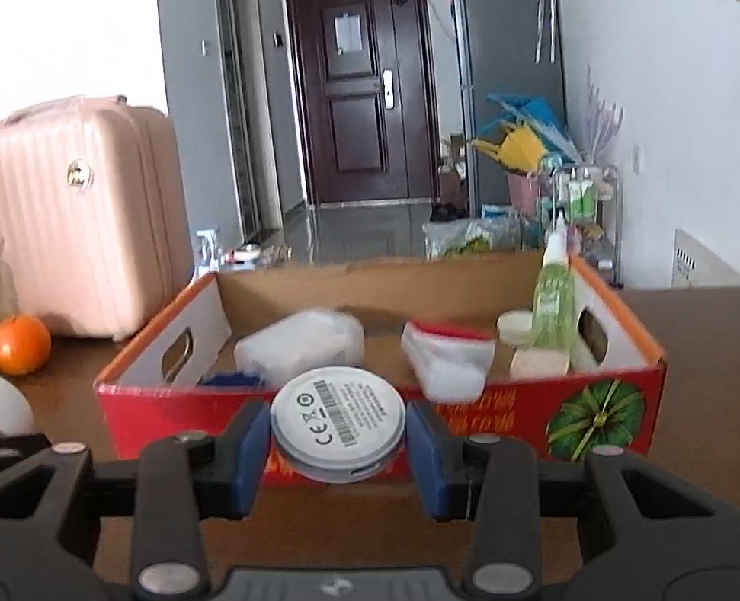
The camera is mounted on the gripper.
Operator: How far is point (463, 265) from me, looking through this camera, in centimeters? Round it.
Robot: About 49 cm
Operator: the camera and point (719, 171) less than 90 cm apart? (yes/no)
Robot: No
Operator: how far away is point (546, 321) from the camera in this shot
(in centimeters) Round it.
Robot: About 41 cm
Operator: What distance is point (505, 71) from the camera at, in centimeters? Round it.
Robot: About 273 cm
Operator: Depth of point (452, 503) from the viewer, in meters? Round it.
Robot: About 0.10 m
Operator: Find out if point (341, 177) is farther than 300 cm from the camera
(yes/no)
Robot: Yes
